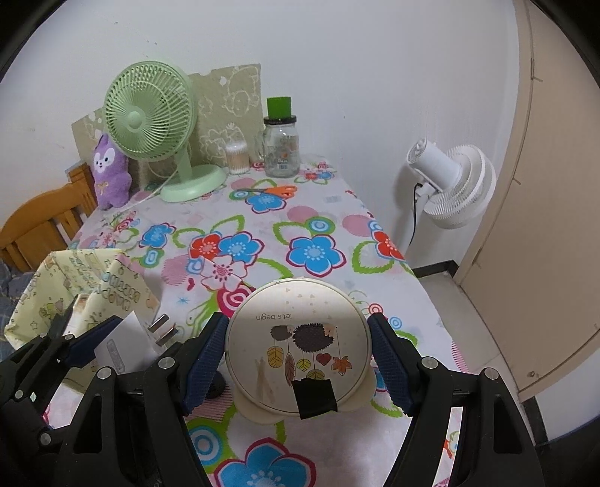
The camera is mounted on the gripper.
How much is the distance from the surface at (327, 361) to the surface at (241, 226)?
roughly 0.31 metres

Range to the surface at (357, 218)?
roughly 0.39 metres

Under 0.7 metres from the camera, the surface at (286, 129)?
yes

Give me the depth of the surface at (422, 115).
roughly 0.57 metres

